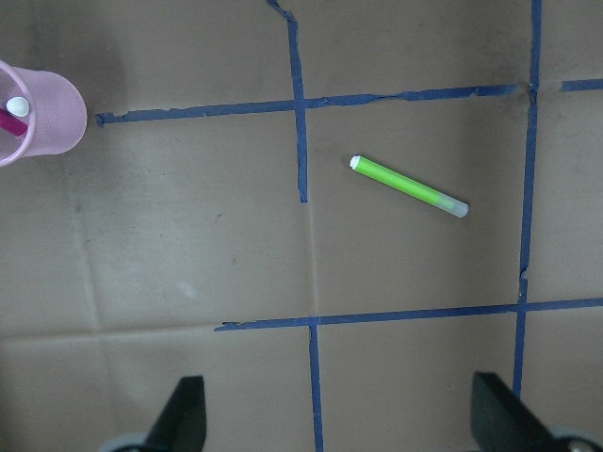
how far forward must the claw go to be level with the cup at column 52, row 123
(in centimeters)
23.2
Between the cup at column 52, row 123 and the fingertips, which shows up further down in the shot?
the fingertips
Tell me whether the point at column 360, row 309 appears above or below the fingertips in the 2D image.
above
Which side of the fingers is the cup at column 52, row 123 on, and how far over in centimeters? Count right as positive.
-23.2
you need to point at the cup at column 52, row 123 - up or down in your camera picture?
up
